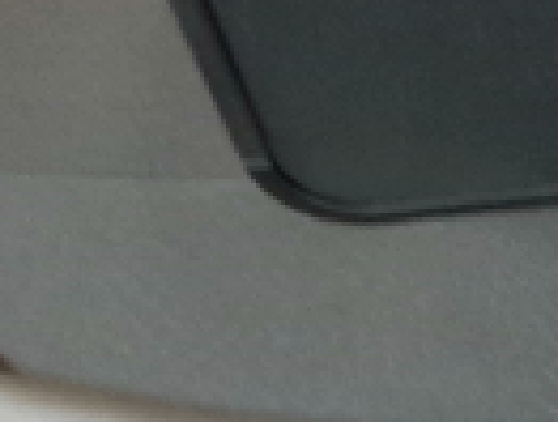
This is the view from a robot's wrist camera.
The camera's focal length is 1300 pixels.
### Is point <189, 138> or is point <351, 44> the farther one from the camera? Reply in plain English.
My answer is point <189, 138>.

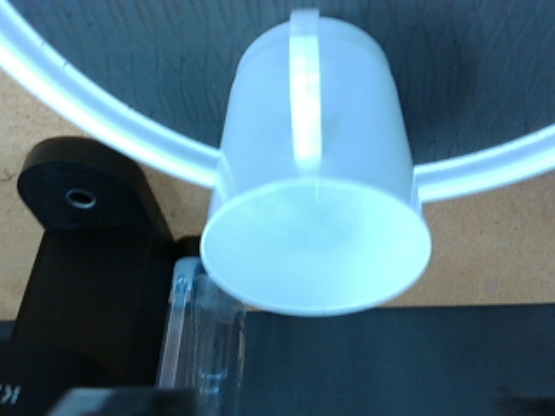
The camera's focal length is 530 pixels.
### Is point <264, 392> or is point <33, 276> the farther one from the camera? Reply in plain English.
My answer is point <264, 392>.

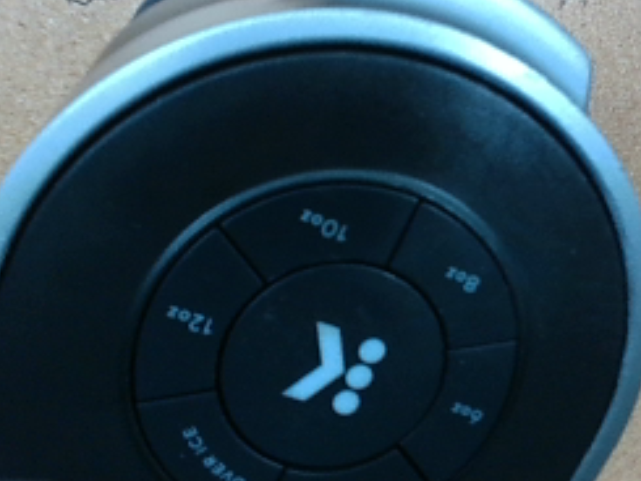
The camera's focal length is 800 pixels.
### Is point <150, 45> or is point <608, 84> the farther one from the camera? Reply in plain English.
My answer is point <608, 84>.

